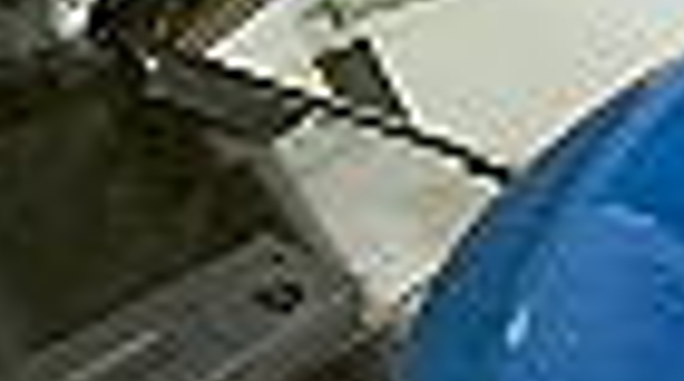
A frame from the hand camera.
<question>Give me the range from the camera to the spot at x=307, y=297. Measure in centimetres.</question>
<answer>Depth: 46.3 centimetres.</answer>
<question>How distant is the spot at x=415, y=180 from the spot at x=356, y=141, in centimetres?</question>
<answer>It's about 7.4 centimetres.</answer>
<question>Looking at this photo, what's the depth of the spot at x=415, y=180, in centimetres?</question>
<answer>Maybe 61.6 centimetres.</answer>
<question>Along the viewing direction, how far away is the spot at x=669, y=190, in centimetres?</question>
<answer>21.8 centimetres or so.</answer>
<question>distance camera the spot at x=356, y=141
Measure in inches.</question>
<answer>26.5 inches or so.</answer>
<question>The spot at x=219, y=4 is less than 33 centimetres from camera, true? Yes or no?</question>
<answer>No</answer>
